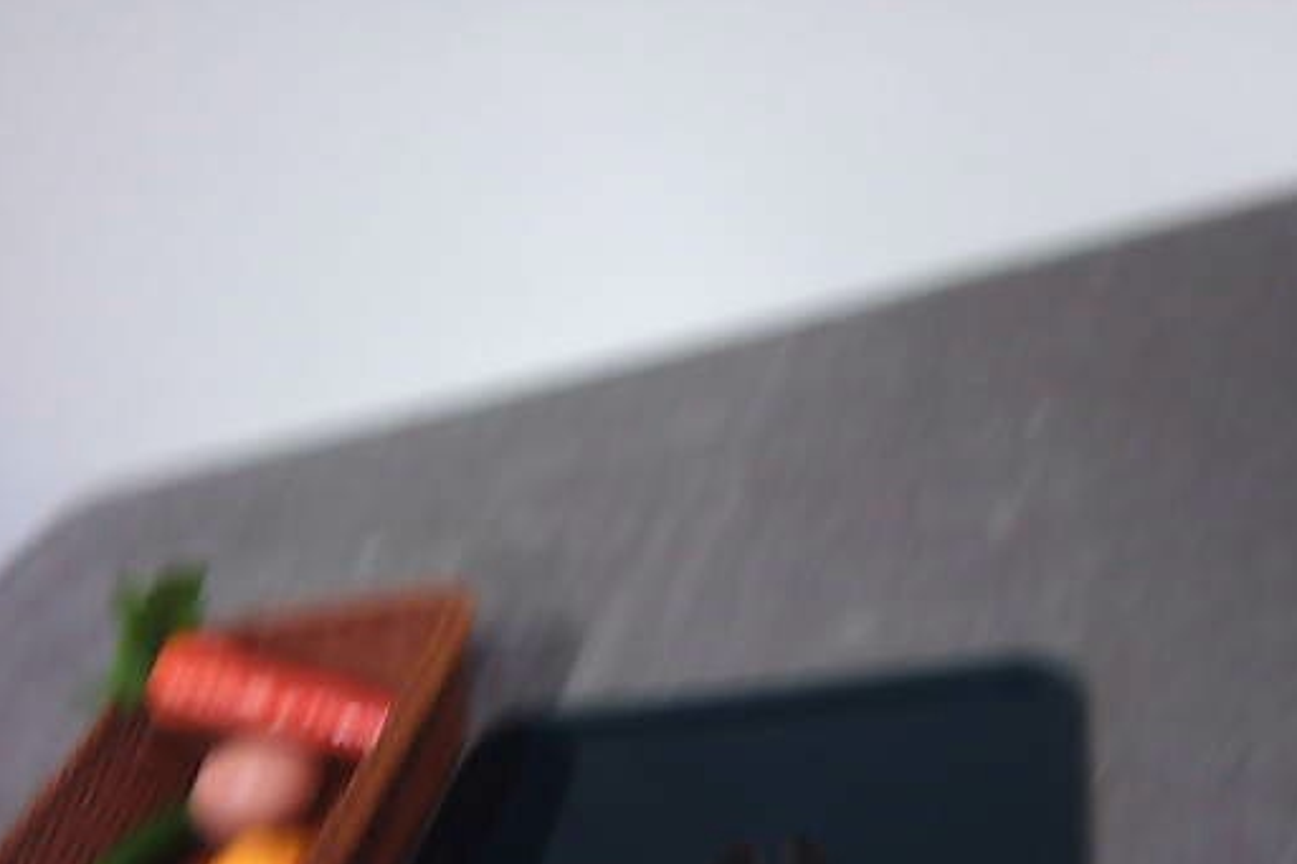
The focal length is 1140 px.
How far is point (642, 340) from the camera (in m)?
0.828
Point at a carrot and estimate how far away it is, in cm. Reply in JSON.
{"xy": [206, 682], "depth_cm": 52.6}
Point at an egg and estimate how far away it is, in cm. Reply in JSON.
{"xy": [257, 779], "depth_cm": 48.3}
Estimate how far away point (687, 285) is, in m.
0.793
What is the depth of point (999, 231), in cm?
72.5
